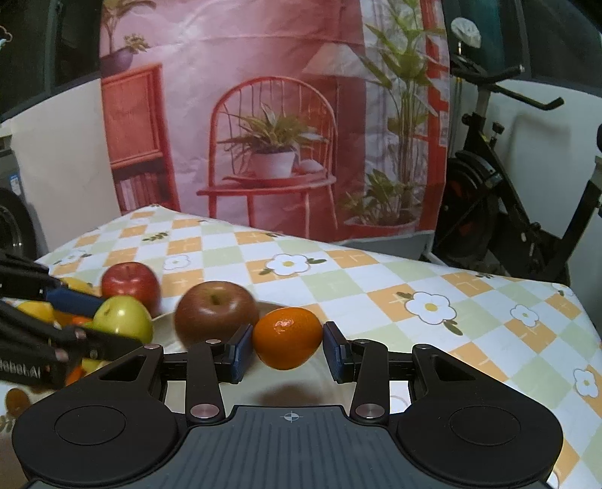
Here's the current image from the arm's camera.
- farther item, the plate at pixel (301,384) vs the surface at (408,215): surface at (408,215)
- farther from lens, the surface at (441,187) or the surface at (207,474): surface at (441,187)
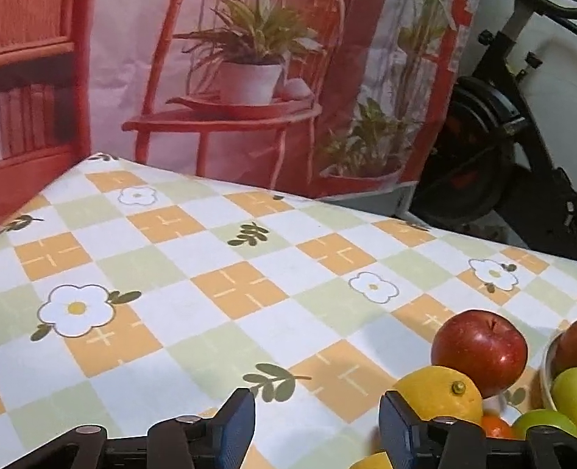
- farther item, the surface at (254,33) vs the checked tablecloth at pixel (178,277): surface at (254,33)
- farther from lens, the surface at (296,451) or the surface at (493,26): surface at (493,26)
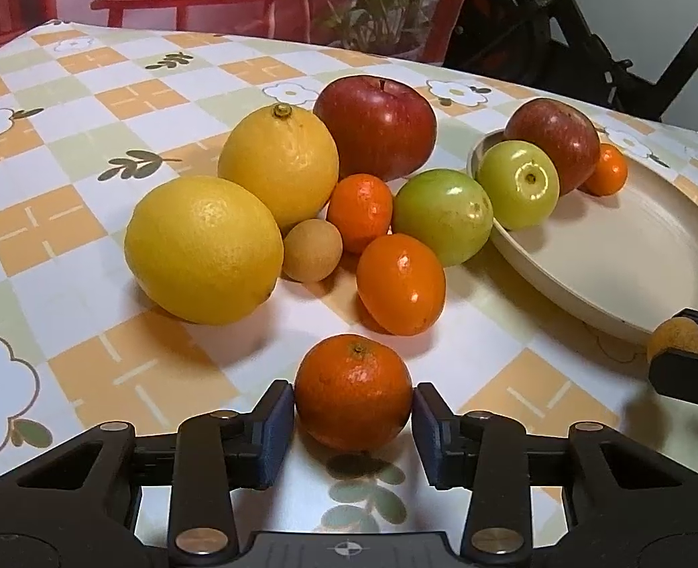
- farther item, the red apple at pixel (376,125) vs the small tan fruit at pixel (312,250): red apple
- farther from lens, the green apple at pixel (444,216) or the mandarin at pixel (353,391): green apple
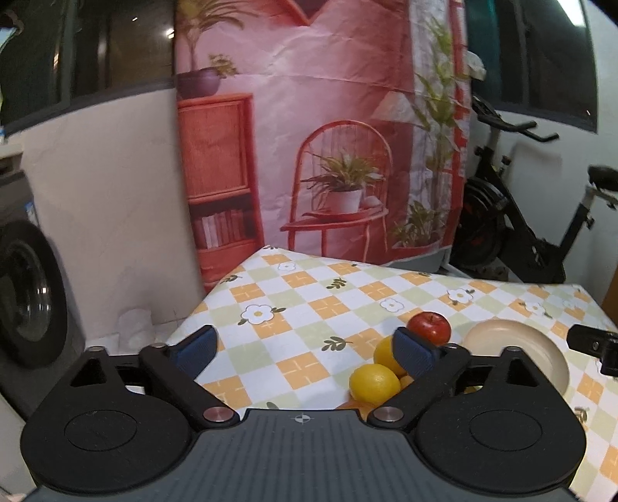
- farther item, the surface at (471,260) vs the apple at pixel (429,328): surface at (471,260)
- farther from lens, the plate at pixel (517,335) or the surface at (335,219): surface at (335,219)
